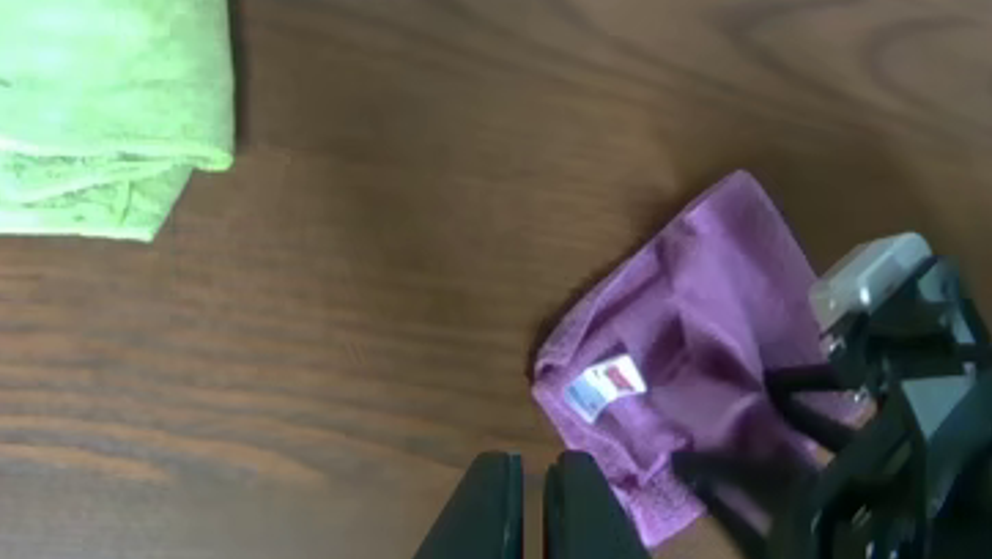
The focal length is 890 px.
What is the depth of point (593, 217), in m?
0.445
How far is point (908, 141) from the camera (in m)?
0.527
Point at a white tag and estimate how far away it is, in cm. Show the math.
Position in the image: (609, 382)
Endpoints: (570, 406), (634, 369)
Span in pixels = sqrt((634 - 570)^2 + (406 - 369)^2) = 74 px
Actual span: about 3.3 cm
Depth = focal length * actual span / span in pixels = 890 * 3.3 / 74 = 39.7 cm
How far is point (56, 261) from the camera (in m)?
0.359
